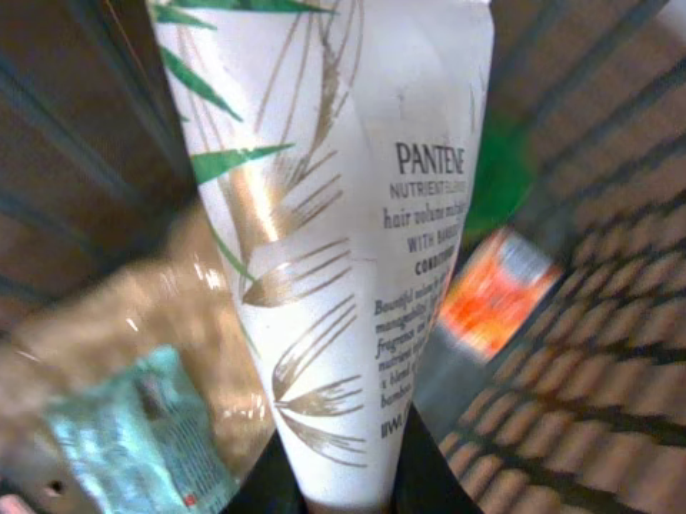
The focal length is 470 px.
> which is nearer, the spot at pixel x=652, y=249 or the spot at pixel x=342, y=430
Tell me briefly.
The spot at pixel x=342, y=430 is the nearer one.
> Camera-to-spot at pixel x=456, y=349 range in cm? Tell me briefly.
Close to 31.7 centimeters.
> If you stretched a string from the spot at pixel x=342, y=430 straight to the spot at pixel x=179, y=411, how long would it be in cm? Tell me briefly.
Just about 22.2 centimeters.
